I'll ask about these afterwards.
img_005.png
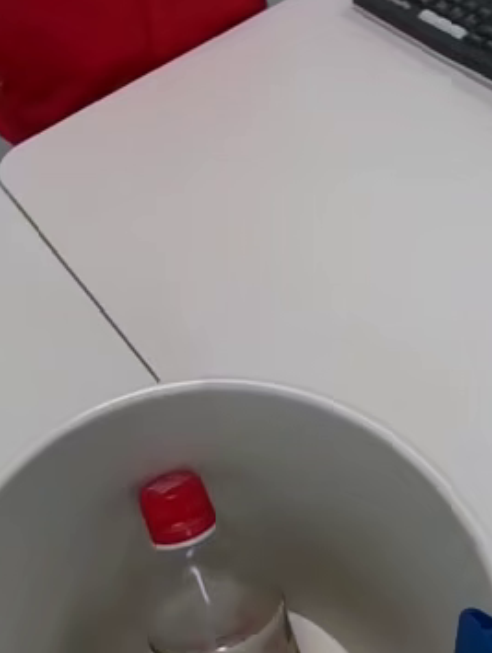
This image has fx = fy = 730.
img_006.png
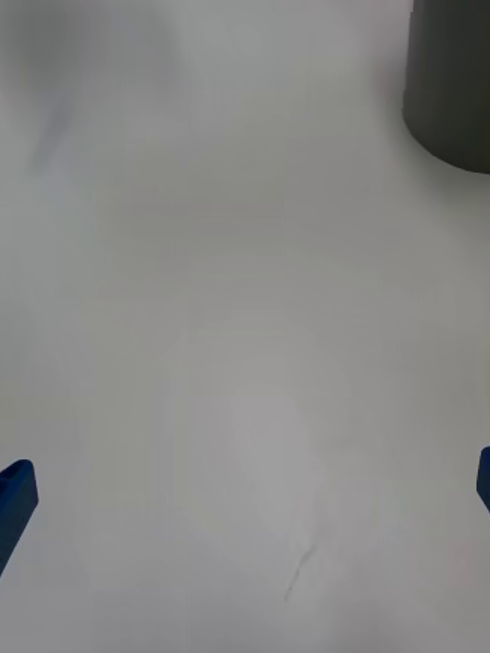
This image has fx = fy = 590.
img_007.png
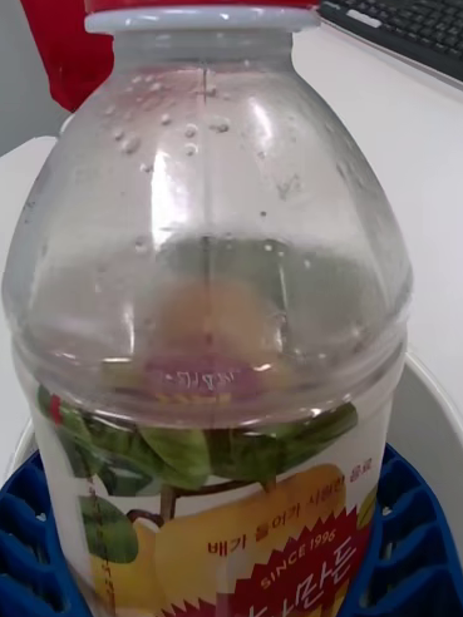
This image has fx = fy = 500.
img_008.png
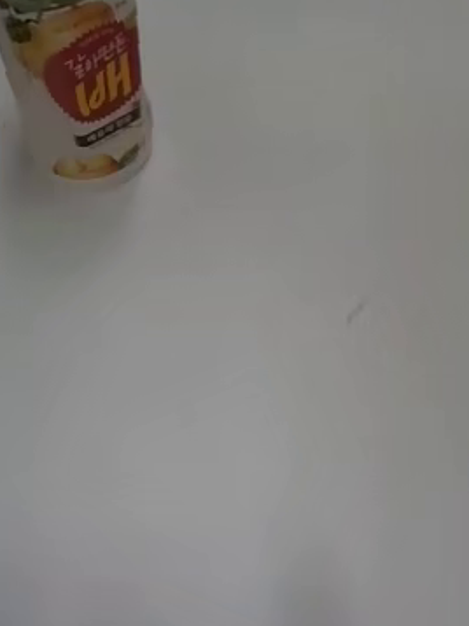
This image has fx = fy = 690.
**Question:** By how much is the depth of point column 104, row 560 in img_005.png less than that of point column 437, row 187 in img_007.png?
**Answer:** 20.9 centimetres

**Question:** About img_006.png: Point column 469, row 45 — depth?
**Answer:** about 39.7 centimetres

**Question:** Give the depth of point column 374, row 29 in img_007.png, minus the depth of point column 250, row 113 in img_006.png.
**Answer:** 14.4 centimetres

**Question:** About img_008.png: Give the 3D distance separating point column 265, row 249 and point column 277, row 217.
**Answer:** about 2.1 centimetres

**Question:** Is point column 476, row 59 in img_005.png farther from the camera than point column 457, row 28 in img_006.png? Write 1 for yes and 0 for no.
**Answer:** 1

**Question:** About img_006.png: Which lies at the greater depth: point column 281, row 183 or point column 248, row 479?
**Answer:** point column 281, row 183

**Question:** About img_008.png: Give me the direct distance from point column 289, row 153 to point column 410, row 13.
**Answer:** about 14.1 centimetres

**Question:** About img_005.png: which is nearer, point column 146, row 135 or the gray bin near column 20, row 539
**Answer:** the gray bin near column 20, row 539

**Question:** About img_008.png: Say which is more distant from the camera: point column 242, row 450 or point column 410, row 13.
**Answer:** point column 410, row 13

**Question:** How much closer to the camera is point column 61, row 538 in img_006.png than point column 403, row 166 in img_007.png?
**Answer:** 19.3 centimetres

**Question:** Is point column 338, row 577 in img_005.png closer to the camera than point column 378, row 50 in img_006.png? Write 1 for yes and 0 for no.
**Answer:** 1

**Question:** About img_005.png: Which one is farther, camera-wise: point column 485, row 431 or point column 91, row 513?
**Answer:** point column 485, row 431

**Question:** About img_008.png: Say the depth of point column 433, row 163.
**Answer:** about 38.8 centimetres

